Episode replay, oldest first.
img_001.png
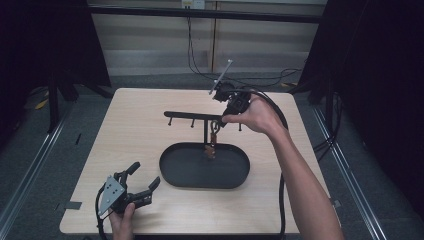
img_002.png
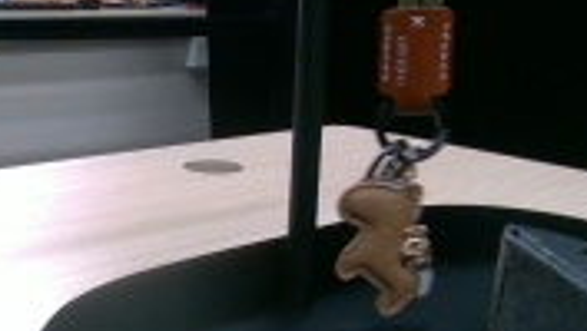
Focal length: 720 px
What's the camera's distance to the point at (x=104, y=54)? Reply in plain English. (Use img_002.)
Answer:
About 1.624 metres.
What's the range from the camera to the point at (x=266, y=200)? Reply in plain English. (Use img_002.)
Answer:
It's 0.502 metres away.
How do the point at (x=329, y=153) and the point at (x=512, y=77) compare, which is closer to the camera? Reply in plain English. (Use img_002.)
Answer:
The point at (x=329, y=153) is the nearer one.
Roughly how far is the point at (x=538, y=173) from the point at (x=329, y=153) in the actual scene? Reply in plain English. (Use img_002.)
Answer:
About 0.171 metres apart.
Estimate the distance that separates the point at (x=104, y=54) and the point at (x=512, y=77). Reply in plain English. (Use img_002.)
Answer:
0.872 metres or so.
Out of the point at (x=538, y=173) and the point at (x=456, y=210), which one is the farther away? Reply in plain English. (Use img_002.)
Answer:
Looks like the point at (x=538, y=173).
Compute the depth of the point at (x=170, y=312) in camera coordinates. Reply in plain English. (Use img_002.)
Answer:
The point at (x=170, y=312) sits about 0.280 metres away.
